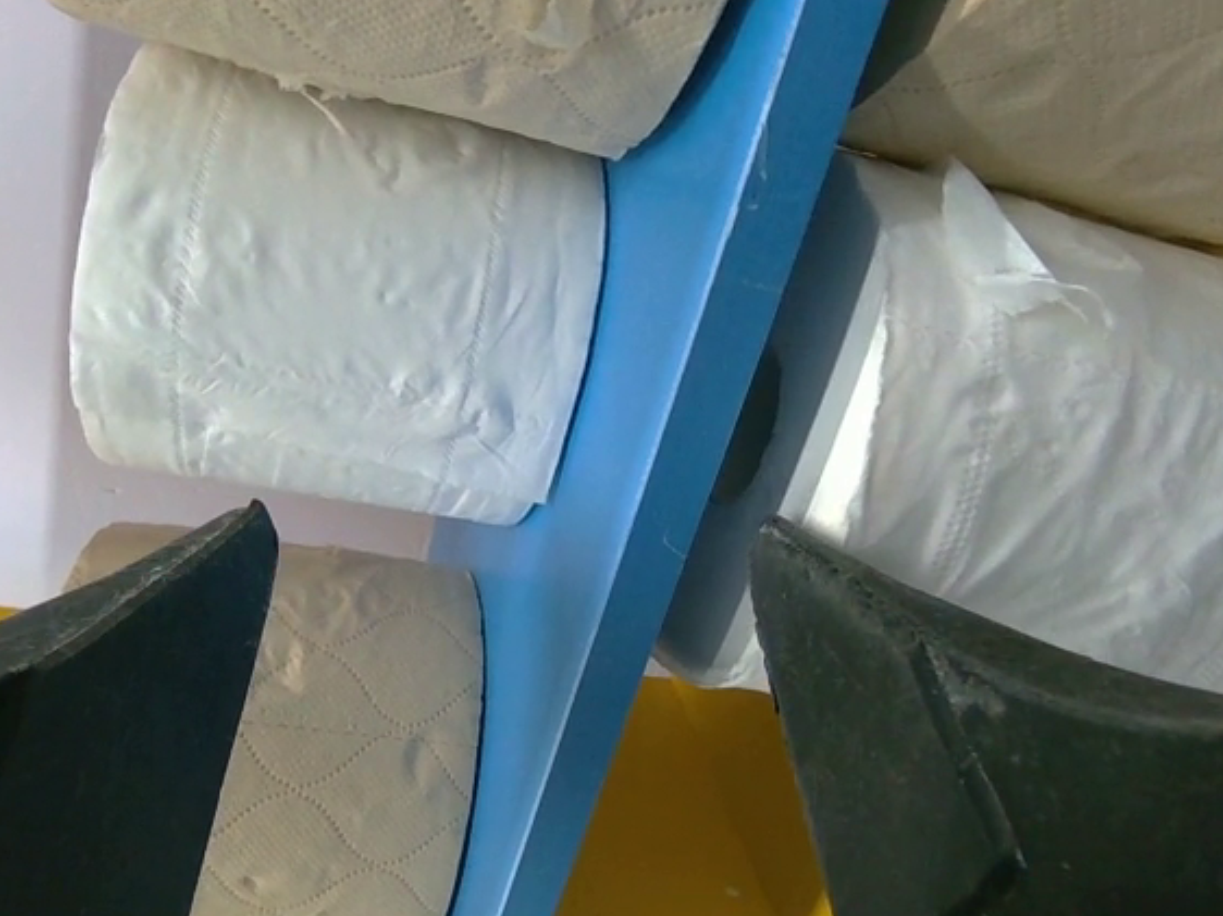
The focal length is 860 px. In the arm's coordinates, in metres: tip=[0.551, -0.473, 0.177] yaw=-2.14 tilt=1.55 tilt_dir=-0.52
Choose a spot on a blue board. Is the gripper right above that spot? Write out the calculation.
Blue board: at (714, 196)
Where the gripper would land: (601, 553)
Gap right in the image ≈ 0.056 m
Gap up in the image ≈ 0.032 m
Image right, in the arm's axes = (cos(yaw), sin(yaw)) = (cos(-2.14), sin(-2.14)) = (-0.539, -0.842)
Image up, in the arm's axes = (-sin(yaw), cos(yaw)) = (0.842, -0.539)
Move = gap right × image right + gap up × image up = 0.056 × (-0.539, -0.842) + 0.032 × (0.842, -0.539) = (-0.003, -0.064) m
New position = tip + move = (0.551, -0.473) + (-0.003, -0.064) = (0.548, -0.537) m
Distance to move = √((-0.003)² + (-0.064)²) = 0.064 m
Lined up (within 0.02 m)? 0.064 ≥ 0.02, so no
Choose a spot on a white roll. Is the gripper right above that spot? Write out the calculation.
White roll: at (338, 299)
Where the gripper would land: (601, 553)
Gap right in the image ≈ 0.003 m
Gap up in the image ≈ 0.046 m
Image right, in the arm's axes = (cos(yaw), sin(yaw)) = (cos(-2.14), sin(-2.14)) = (-0.539, -0.842)
Image up, in the arm's axes = (-sin(yaw), cos(yaw)) = (0.842, -0.539)
Move = gap right × image right + gap up × image up = 0.003 × (-0.539, -0.842) + 0.046 × (0.842, -0.539) = (0.037, -0.027) m
New position = tip + move = (0.551, -0.473) + (0.037, -0.027) = (0.588, -0.500) m
Distance to move = √(0.037² + (-0.027)²) = 0.046 m
Lined up (within 0.02 m)? 0.046 ≥ 0.02, so no
